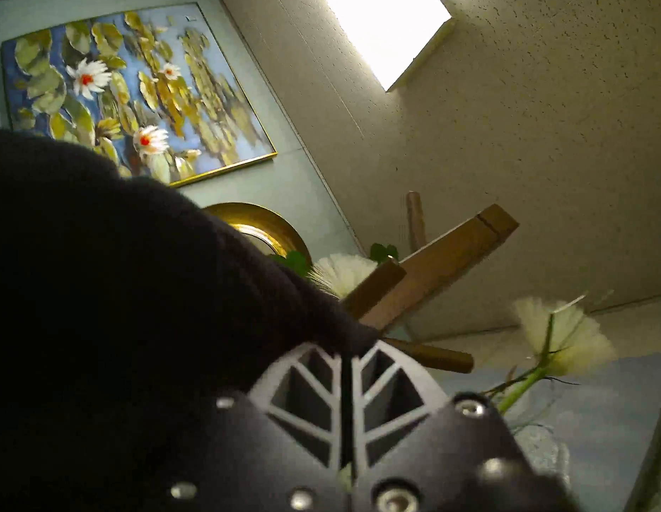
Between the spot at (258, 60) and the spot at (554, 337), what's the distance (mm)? Roughly 2303 mm.
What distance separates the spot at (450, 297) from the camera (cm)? Roughly 161.6 cm.
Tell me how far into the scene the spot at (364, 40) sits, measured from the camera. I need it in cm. Roughly 136.8 cm.
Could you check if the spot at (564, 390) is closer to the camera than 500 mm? No.
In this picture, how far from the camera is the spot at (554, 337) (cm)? Roughly 34.8 cm.
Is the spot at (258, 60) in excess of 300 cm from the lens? No.
